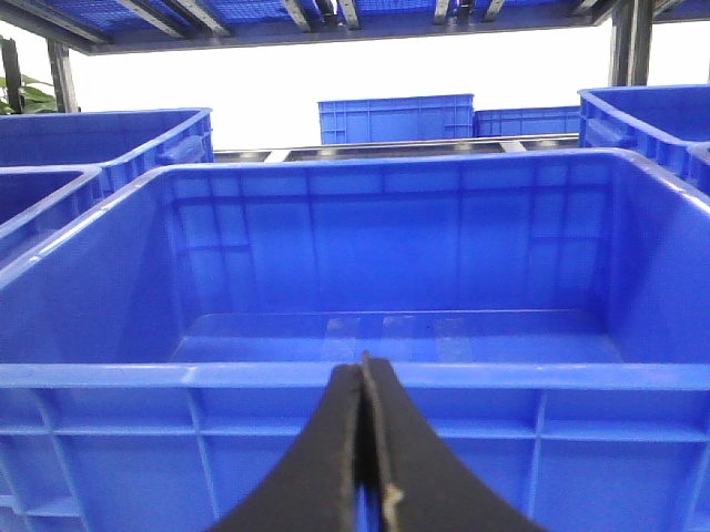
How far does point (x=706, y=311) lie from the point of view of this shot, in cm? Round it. ~34 cm
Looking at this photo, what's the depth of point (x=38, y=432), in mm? ~233 mm
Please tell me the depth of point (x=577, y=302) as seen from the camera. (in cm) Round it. ~53 cm
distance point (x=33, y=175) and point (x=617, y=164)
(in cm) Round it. ~53 cm
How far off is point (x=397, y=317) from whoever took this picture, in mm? ~547 mm
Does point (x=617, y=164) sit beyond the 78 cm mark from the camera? No
